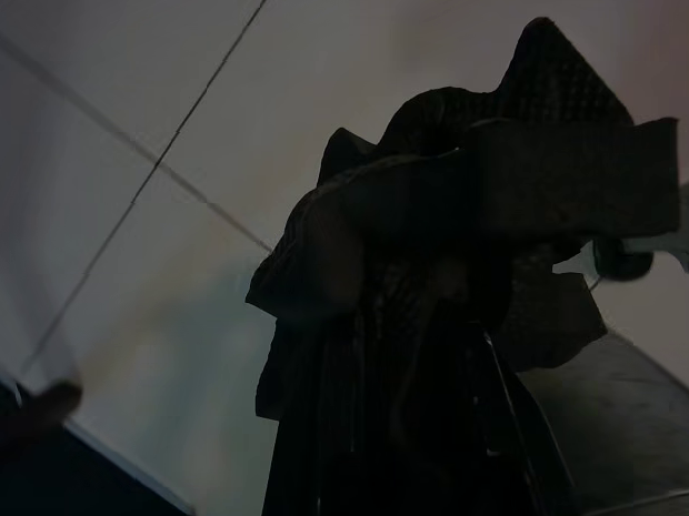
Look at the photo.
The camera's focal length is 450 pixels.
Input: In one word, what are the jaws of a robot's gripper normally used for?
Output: Grasping
Input: How far back from the lens is point x=82, y=395? Measure in millimeters.
Output: 709
Input: Need depth of the point seen at x=481, y=201 from the camera. Measure in millimeters.
Output: 80
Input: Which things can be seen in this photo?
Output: A large dark object with a jagged outline, a pale surface marked with crossing lines, a dark rounded shape at the lower left and a greyish surface at the lower right are in view.
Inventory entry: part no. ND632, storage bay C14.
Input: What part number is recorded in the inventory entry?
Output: ND632
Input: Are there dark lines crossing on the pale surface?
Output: Yes, there are.
